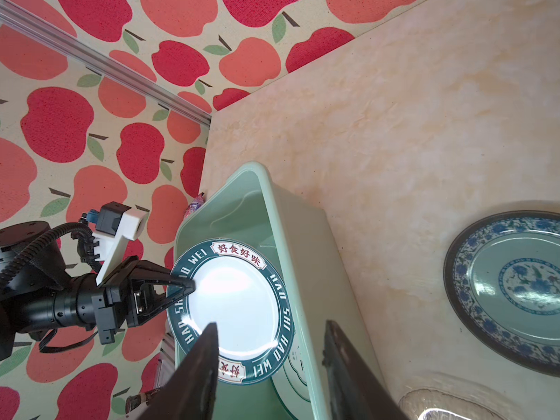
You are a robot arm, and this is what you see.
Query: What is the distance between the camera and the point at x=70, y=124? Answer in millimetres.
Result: Its depth is about 593 millimetres.
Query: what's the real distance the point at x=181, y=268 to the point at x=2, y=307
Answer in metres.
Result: Straight line: 0.181 metres.
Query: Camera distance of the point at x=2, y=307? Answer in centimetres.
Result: Roughly 23.9 centimetres.
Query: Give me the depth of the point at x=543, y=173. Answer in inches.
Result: Close to 11.3 inches.
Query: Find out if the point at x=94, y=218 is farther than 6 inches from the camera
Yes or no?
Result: Yes
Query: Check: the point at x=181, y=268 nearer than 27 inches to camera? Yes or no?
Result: Yes
